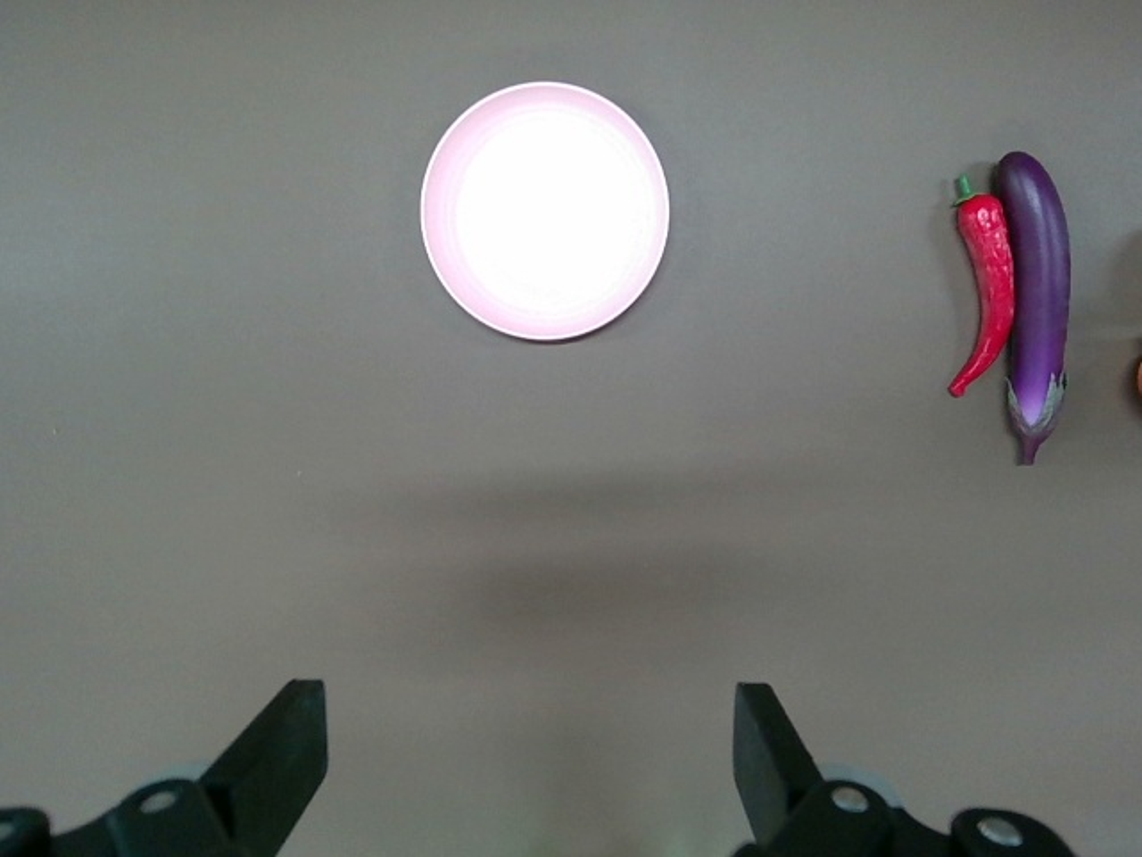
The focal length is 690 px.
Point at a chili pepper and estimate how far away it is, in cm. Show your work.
Position in the image: (982, 222)
Endpoints: (981, 374), (986, 196)
Span in pixels = √((986 - 981)² + (374 - 196)²) = 178 px
Real span ≈ 13.9 cm
Distance = focal length × real span / span in pixels = 690 × 13.9 / 178 = 53.9 cm
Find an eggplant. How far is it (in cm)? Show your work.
Position in the image: (1025, 188)
Endpoints: (1028, 155), (1046, 438)
Span in pixels = √((1046 - 1028)² + (438 - 155)²) = 284 px
Real span ≈ 22.0 cm
Distance = focal length × real span / span in pixels = 690 × 22.0 / 284 = 53.5 cm
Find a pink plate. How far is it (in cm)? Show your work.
Position in the image: (545, 204)
Endpoints: (545, 83), (545, 338)
Span in pixels = 338 - 83 = 255 px
Real span ≈ 19.7 cm
Distance = focal length × real span / span in pixels = 690 × 19.7 / 255 = 53.3 cm
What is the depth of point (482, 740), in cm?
63.4
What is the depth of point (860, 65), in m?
0.539
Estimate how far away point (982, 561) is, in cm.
59.6
